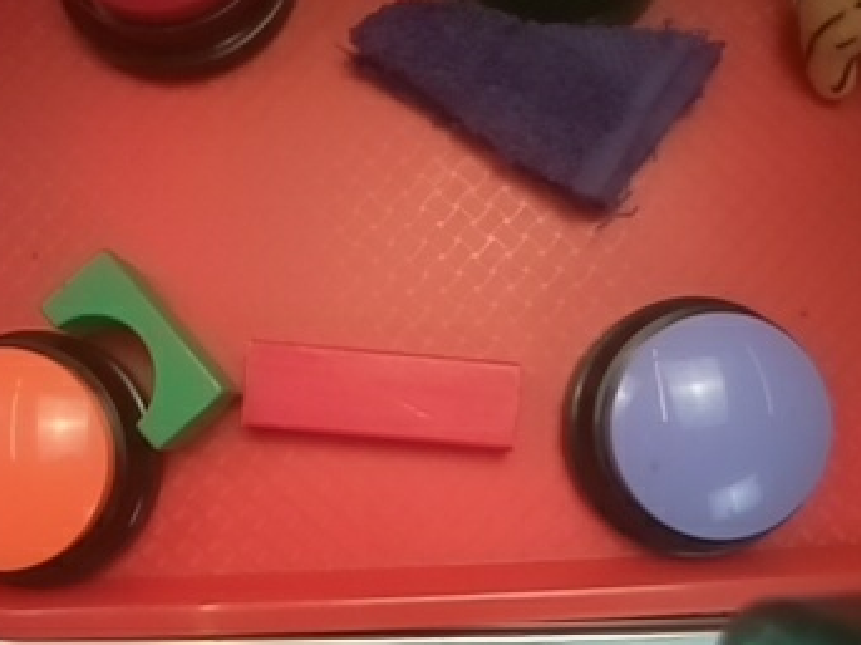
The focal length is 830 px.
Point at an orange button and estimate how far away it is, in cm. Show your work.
Position in the image: (6, 440)
Opposite edges: (5, 347), (5, 570)
Apparent span = 570 - 347 = 223 px
Real span: about 6.9 cm
Distance = focal length * real span / apparent span = 830 * 6.9 / 223 = 25.7 cm
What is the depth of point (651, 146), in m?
0.281
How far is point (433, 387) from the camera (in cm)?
27.4
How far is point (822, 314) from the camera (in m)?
0.288
